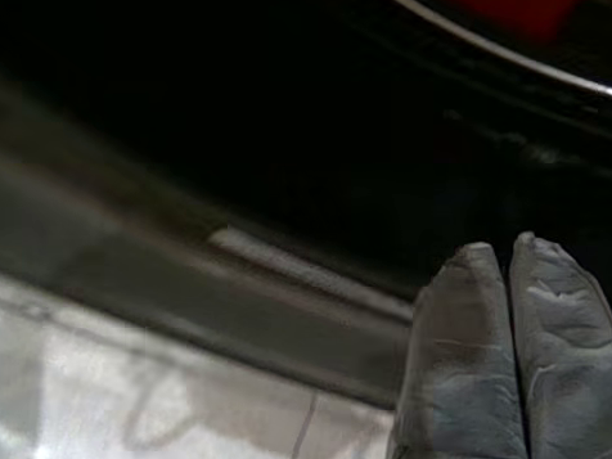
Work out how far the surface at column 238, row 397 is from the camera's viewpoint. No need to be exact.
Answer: 67 centimeters.
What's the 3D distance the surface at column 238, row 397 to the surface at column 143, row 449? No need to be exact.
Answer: 8 centimeters.
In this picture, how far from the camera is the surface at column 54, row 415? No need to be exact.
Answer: 66 centimeters.
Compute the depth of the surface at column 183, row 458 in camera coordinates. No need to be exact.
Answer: 65 centimeters.
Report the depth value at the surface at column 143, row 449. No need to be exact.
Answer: 65 centimeters.
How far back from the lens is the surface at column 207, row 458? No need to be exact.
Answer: 65 centimeters.
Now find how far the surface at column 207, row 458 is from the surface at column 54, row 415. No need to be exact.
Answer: 12 centimeters.
